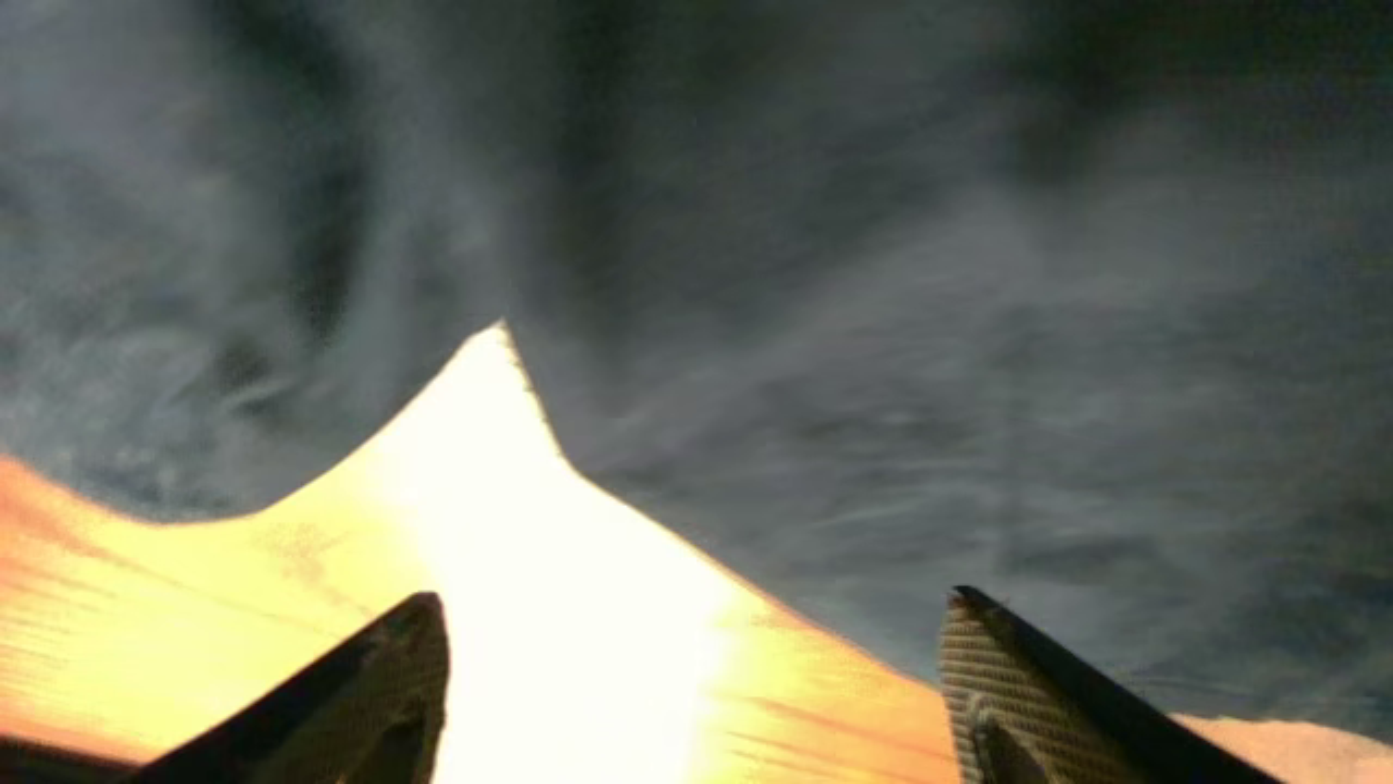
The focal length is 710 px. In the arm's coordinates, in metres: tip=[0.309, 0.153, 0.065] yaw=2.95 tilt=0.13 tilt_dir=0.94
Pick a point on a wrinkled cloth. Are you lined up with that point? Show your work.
Wrinkled cloth: at (926, 262)
Where the gripper would land: (710, 368)
Error right in the picture ≈ 0.044 m
Error up in the picture ≈ 0.027 m
Picture right, in the arm's axes = (cos(yaw), sin(yaw)) = (cos(2.95), sin(2.95)) = (-0.982, 0.190)
Picture up, in the arm's axes = (-sin(yaw), cos(yaw)) = (-0.190, -0.982)
Move = error right · picture right + error up · picture up = 0.044 · (-0.982, 0.190) + 0.027 · (-0.190, -0.982) = (-0.048, -0.018) m
Target = tip + move = (0.309, 0.153) + (-0.048, -0.018) = (0.261, 0.135) m
Length of the move = √((-0.048)² + (-0.018)²) = 0.051 m
Lined up (within 0.02 m)? 0.051 ≥ 0.02, so no
